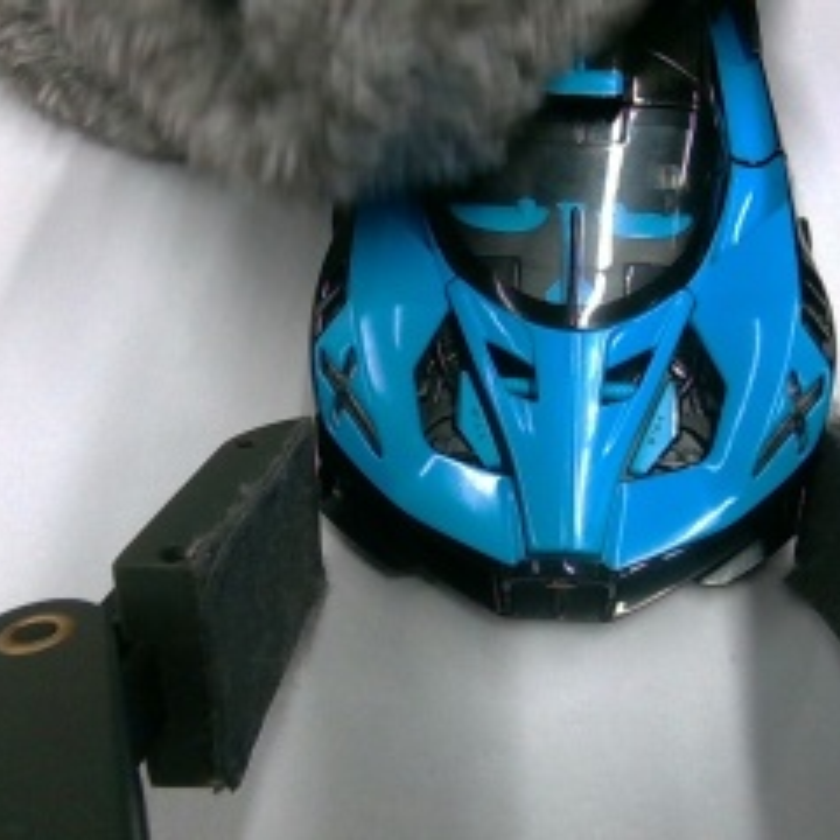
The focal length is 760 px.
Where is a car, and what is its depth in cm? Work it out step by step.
Pixel: (572, 341)
Edge pixels: (316, 394), (814, 265)
Size in the image = √((814 − 316)² + (394 − 265)²) = 514 px
True size ≈ 6.1 cm
Depth = focal length × true size / size in the image = 760 × 6.1 / 514 = 9.0 cm
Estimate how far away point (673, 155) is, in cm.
9.2
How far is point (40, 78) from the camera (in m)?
0.145
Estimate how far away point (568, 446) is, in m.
0.082
